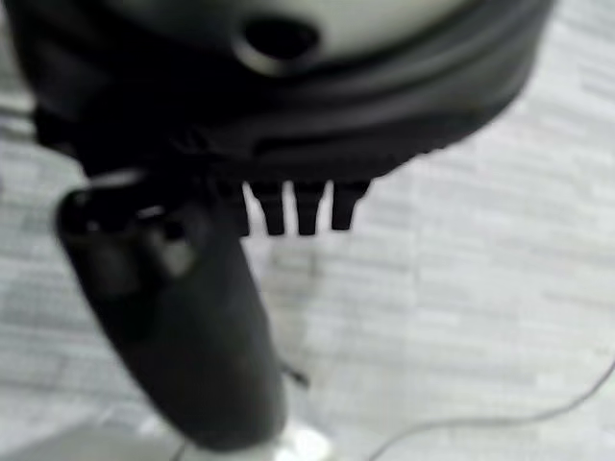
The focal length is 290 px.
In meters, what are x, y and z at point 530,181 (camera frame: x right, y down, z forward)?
(0.577, -0.152, 0.744)

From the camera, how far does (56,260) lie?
56.0 centimetres

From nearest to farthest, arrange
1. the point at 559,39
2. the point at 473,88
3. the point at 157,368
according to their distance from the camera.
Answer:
the point at 473,88, the point at 157,368, the point at 559,39

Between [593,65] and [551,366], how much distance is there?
0.93 m

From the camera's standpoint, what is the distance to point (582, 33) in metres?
0.90

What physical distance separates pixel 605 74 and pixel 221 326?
1.36 meters

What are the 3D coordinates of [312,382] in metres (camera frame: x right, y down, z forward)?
(0.011, 0.283, 0.570)

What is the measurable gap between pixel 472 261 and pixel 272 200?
0.69 metres

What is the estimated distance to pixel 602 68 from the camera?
87.7cm

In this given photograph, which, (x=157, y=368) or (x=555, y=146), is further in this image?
(x=555, y=146)

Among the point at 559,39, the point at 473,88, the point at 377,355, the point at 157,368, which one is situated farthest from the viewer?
the point at 559,39

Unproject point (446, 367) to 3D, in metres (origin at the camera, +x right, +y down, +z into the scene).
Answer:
(0.294, 0.270, 0.609)

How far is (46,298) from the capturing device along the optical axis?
54.3 cm

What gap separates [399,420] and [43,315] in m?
0.71

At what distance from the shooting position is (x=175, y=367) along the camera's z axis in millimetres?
69

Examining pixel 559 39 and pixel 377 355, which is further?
pixel 559 39

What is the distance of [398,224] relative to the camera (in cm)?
67.1

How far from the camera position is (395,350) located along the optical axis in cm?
60.4

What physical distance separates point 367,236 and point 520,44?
2.033 feet

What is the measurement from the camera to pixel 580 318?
2.207 ft

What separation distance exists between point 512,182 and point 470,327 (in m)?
0.39

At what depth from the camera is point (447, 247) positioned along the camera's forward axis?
0.67 meters
